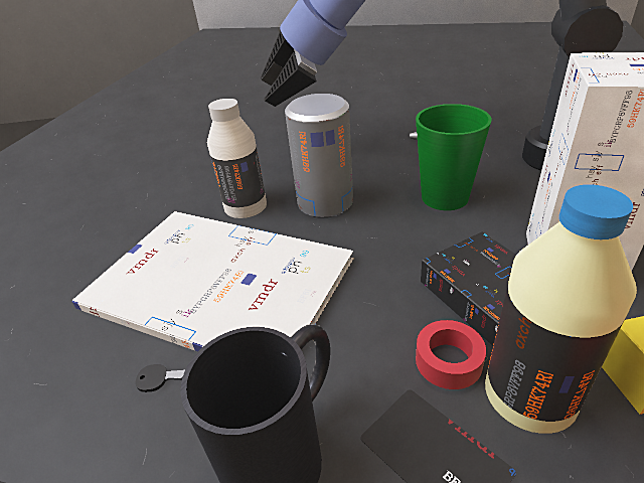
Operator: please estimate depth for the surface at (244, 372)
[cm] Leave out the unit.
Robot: 28.8
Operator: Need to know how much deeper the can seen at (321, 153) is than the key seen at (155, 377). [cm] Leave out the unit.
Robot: 10.2
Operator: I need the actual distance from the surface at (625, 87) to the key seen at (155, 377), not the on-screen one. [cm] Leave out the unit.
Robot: 39.7
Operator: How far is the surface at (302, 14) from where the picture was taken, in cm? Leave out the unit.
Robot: 49.2
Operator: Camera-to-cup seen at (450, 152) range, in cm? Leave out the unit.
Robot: 45.7
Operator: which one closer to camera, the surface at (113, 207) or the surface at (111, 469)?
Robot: surface at (111, 469)
